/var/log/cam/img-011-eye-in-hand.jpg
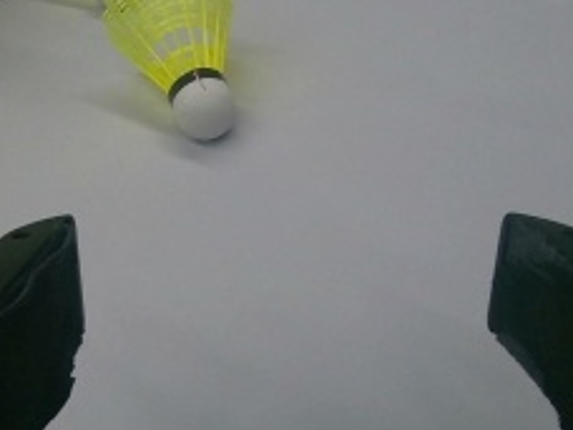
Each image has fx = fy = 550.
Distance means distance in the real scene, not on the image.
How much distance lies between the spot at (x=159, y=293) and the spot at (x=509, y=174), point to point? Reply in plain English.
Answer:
In the real scene, the spot at (x=159, y=293) and the spot at (x=509, y=174) are separated by 5.4 in, point to point.
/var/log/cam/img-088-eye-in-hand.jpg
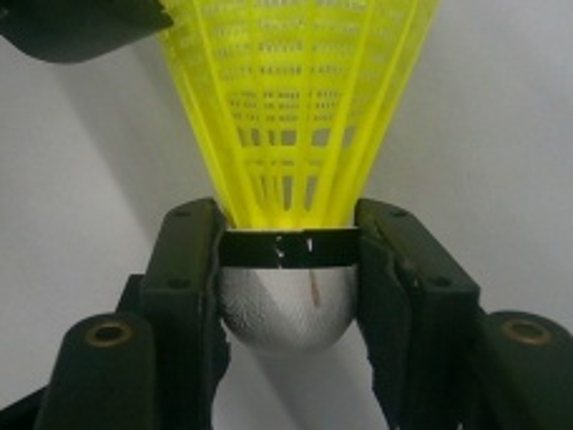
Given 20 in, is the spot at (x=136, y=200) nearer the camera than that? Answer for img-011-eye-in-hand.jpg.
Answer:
yes
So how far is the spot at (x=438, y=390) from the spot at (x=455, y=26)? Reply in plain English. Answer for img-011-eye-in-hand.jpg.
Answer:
Measured point to point, the spot at (x=438, y=390) and the spot at (x=455, y=26) are 8.3 in apart.
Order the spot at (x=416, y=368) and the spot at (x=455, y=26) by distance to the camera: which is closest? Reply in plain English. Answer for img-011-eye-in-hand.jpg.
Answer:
Of the spot at (x=416, y=368) and the spot at (x=455, y=26), the camera is closer to the spot at (x=416, y=368).
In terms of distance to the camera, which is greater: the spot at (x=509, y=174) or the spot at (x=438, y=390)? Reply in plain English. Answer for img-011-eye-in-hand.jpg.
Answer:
When the spot at (x=509, y=174) and the spot at (x=438, y=390) are compared by camera distance, the farther is the spot at (x=509, y=174).
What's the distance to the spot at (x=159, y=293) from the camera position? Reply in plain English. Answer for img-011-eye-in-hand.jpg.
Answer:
Measured from the camera, the spot at (x=159, y=293) is 7.2 in away.
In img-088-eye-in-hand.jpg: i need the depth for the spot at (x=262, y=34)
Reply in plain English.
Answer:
The camera depth at the spot at (x=262, y=34) is 2.9 in.
